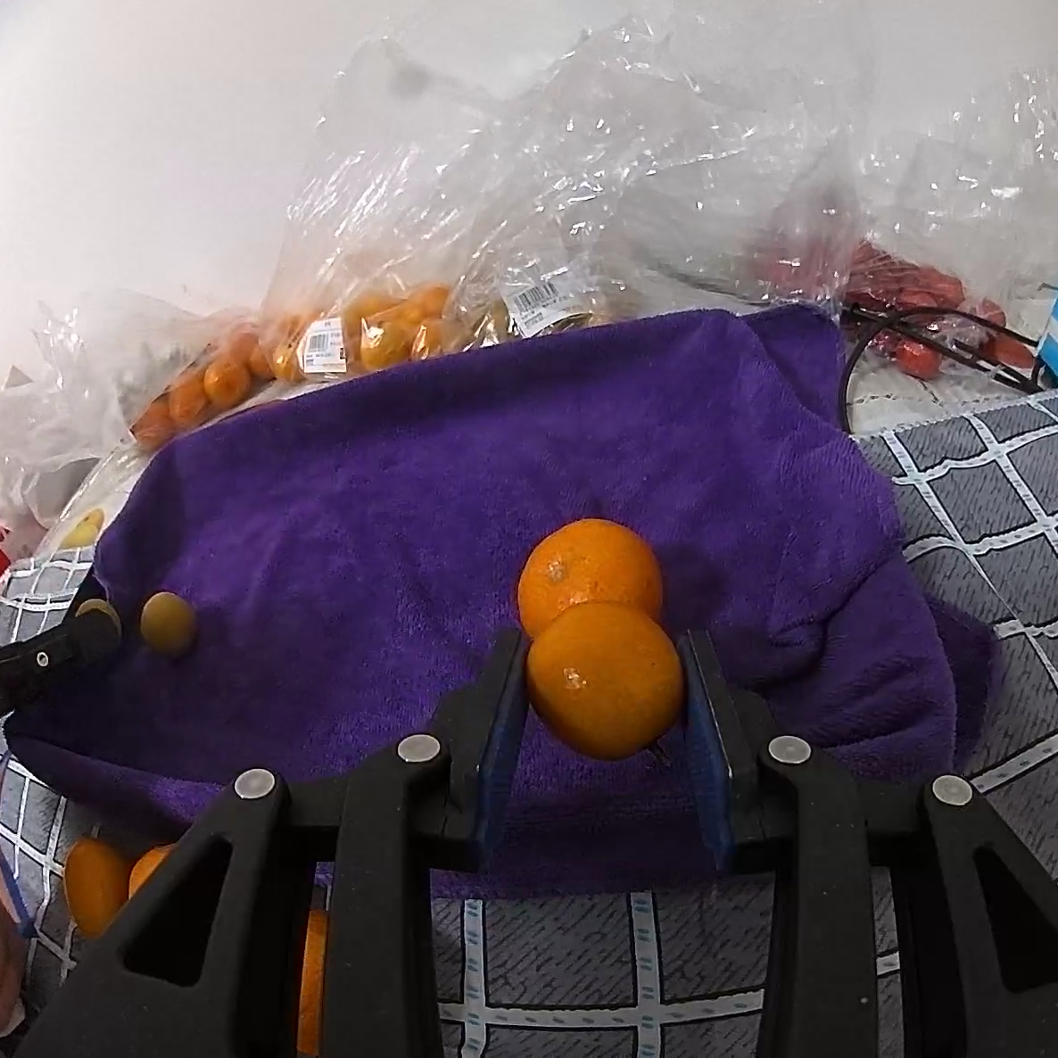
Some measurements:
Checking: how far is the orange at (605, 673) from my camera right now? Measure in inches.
3.8 in
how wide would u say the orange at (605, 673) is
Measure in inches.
1.1 in
